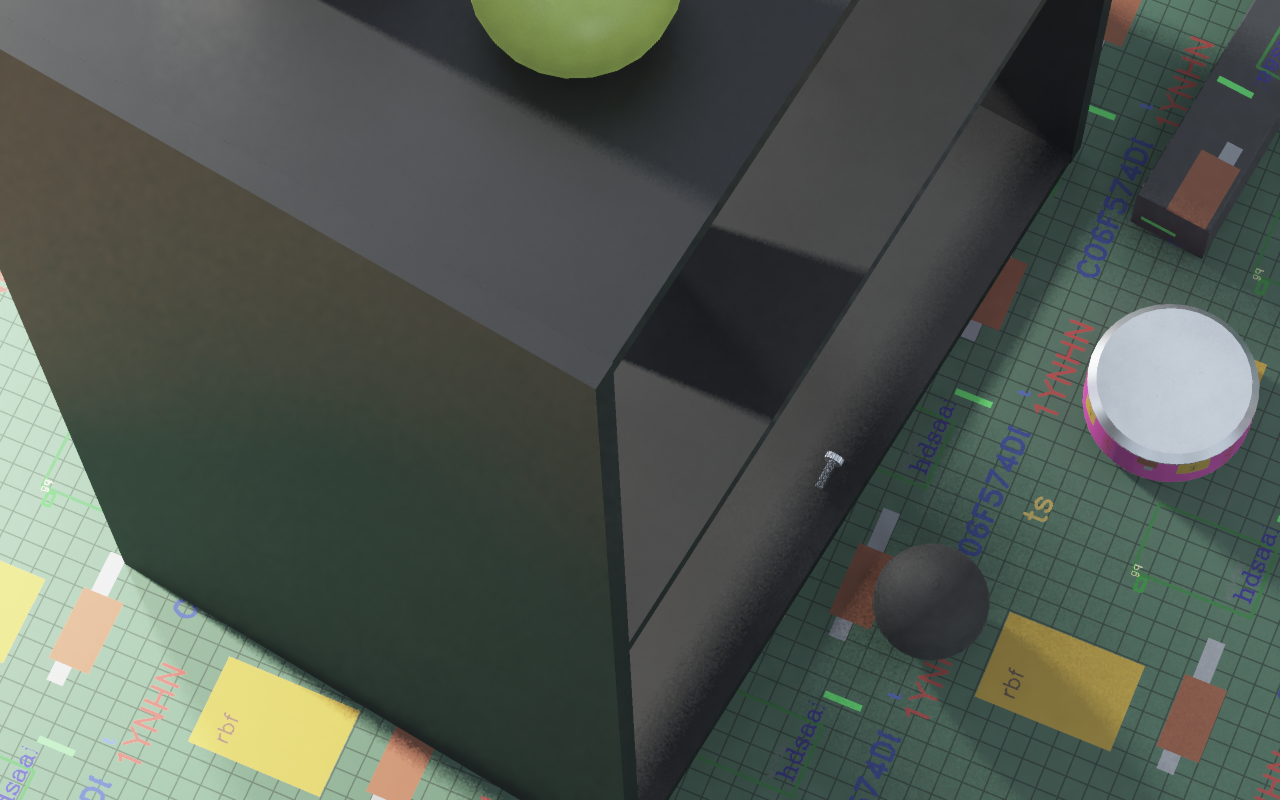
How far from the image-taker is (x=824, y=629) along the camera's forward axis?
1.99 meters

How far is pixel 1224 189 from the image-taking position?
2031 millimetres

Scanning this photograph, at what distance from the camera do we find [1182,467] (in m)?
1.99

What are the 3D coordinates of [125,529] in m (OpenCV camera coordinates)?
(-0.247, 0.062, 1.939)

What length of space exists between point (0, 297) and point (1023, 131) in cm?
52.9

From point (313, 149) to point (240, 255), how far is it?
7.9cm

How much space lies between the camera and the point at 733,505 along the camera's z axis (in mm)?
2003

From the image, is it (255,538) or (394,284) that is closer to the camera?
(394,284)

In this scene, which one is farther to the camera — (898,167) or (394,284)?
(898,167)

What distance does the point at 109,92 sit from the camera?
4.551 feet

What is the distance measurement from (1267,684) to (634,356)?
1.477 ft

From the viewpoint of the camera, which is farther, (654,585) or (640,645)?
(640,645)

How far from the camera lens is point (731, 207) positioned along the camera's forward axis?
5.625 ft

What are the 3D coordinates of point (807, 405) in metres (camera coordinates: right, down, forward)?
(0.084, 0.003, 2.021)

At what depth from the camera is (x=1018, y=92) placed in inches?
80.28

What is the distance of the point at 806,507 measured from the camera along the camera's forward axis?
2002mm

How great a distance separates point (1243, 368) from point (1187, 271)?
7.8cm

